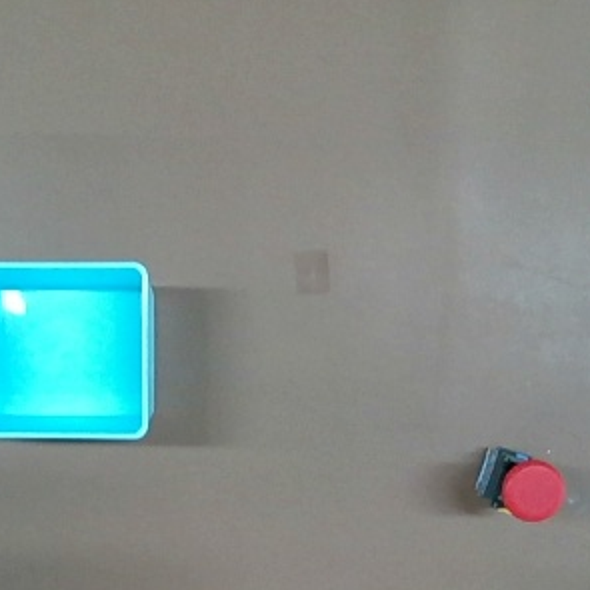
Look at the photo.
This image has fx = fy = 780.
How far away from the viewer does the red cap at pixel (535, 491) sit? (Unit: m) 0.473
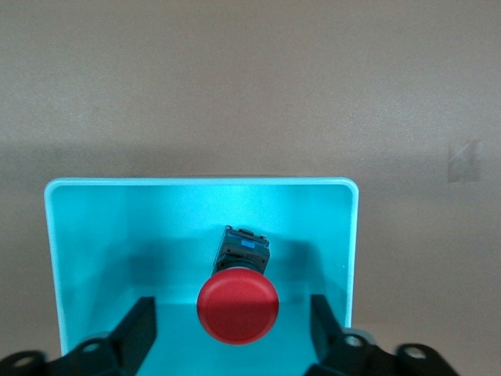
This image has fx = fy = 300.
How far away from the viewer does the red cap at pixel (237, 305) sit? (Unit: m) 0.139
